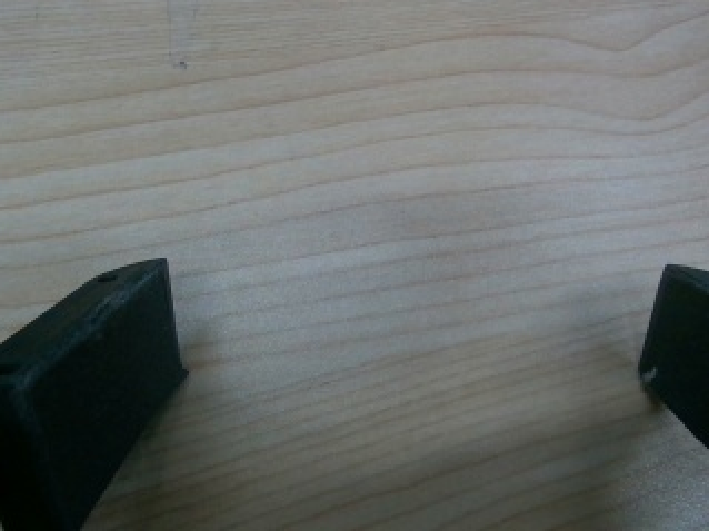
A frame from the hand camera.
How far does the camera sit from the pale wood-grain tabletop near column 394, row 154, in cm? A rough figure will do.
12 centimetres

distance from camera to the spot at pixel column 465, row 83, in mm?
127 millimetres

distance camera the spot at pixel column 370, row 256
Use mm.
106 millimetres

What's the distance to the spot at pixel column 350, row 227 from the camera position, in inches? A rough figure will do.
4 inches

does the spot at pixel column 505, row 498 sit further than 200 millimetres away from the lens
no

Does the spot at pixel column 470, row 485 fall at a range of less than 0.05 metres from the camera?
no

